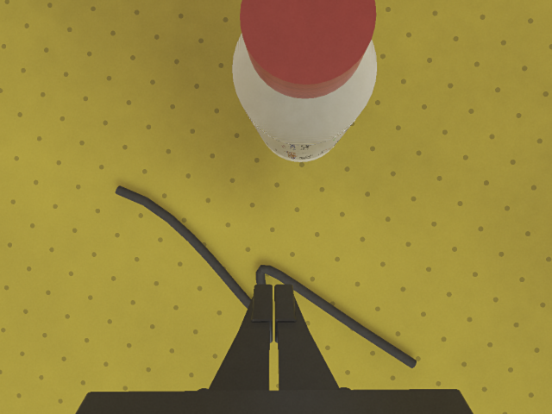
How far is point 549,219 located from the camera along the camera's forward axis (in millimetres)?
199

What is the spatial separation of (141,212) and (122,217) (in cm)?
1.1

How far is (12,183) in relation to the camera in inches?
8.38

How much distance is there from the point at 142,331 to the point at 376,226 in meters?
0.137

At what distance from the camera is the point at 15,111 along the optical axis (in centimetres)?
21.1

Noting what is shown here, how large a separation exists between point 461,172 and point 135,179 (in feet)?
0.558

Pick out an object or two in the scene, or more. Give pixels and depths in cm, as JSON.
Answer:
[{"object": "bottle", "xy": [304, 71], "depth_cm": 8.7}]

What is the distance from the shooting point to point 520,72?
19.8 cm

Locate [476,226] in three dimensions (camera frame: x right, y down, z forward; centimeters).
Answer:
(10.3, 1.0, 20.1)

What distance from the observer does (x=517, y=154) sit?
7.83 inches

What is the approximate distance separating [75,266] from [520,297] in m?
0.235

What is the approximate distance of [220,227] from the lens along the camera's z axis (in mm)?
208

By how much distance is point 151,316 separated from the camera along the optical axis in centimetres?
21.1

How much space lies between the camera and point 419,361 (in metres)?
0.205

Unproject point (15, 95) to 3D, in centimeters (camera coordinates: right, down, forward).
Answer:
(-14.0, -6.0, 21.1)
